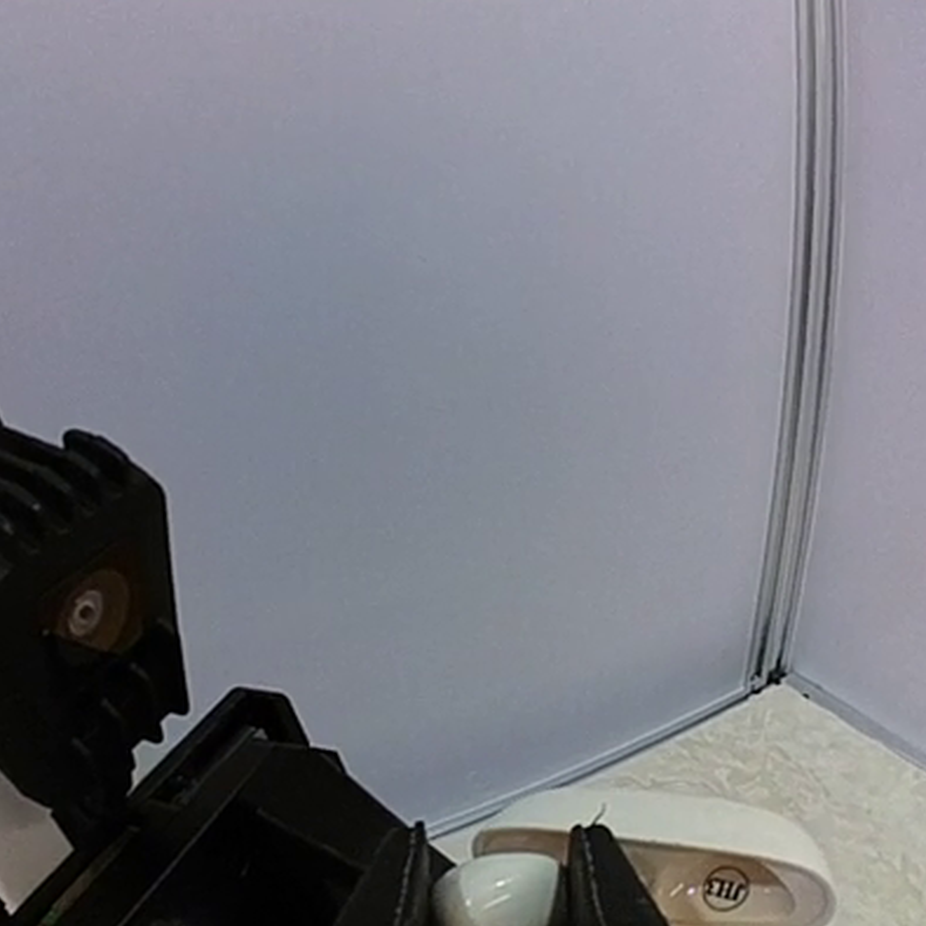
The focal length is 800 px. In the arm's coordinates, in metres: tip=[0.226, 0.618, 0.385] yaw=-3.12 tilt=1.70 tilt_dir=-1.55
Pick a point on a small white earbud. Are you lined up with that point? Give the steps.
Small white earbud: at (500, 903)
Spot straight below the gripper: (495, 860)
Gap right in the image ~ 0.001 m
Gap up in the image ~ -0.006 m
Image right, in the arm's axes = (cos(yaw), sin(yaw)) = (cos(-3.12), sin(-3.12)) = (-1.000, -0.022)
Image up, in the arm's axes = (-sin(yaw), cos(yaw)) = (0.022, -1.000)
Move = gap right * image right + gap up * image up = 0.001 * (-1.000, -0.022) + (-0.006) * (0.022, -1.000) = (-0.001, 0.006) m
Target = tip + move = (0.226, 0.618) + (-0.001, 0.006) = (0.225, 0.624) m
Distance to move = sqrt((-0.001)**2 + 0.006**2) = 0.006 m
Lined up (within 0.02 m)? 0.006 < 0.02, so yes
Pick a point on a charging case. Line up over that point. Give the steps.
Charging case: at (734, 875)
Spot straight below the gripper: (495, 860)
Gap right in the image ~ 0.032 m
Gap up in the image ~ -0.003 m
Image right, in the arm's axes = (cos(yaw), sin(yaw)) = (cos(-3.12), sin(-3.12)) = (-1.000, -0.022)
Image up, in the arm's axes = (-sin(yaw), cos(yaw)) = (0.022, -1.000)
Move = gap right * image right + gap up * image up = 0.032 * (-1.000, -0.022) + (-0.003) * (0.022, -1.000) = (-0.032, 0.002) m
Target = tip + move = (0.226, 0.618) + (-0.032, 0.002) = (0.194, 0.620) m
Distance to move = sqrt((-0.032)**2 + 0.002**2) = 0.032 m
Lined up already (within 0.02 m)? 0.032 >= 0.02, so no
